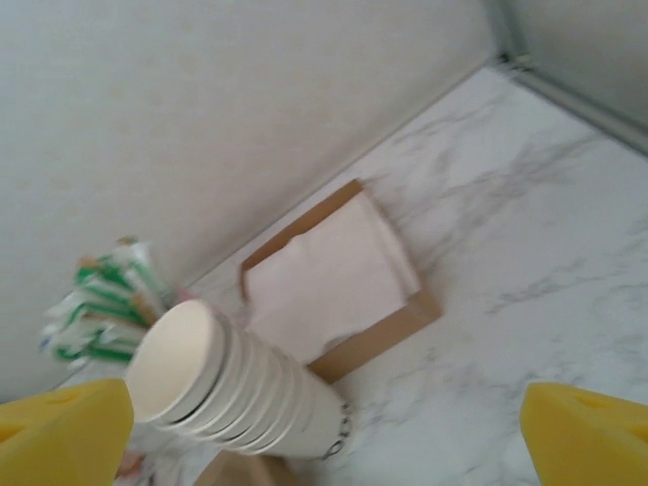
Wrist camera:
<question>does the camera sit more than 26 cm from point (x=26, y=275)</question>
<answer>yep</answer>
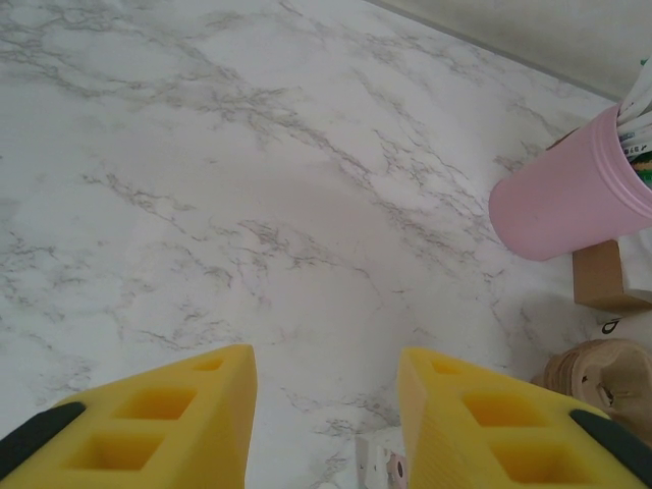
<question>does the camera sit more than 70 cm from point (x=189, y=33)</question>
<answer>nope</answer>
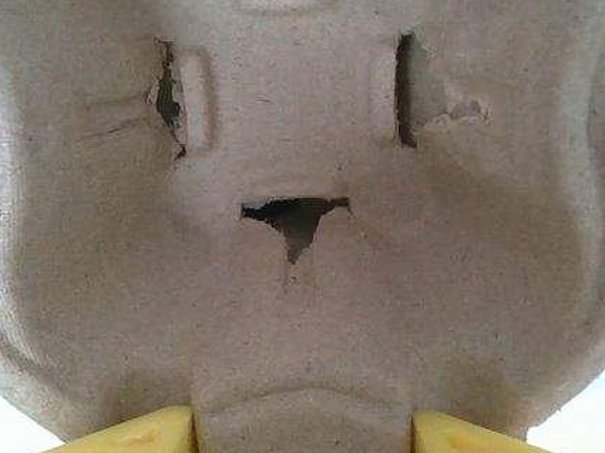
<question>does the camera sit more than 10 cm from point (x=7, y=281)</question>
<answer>nope</answer>
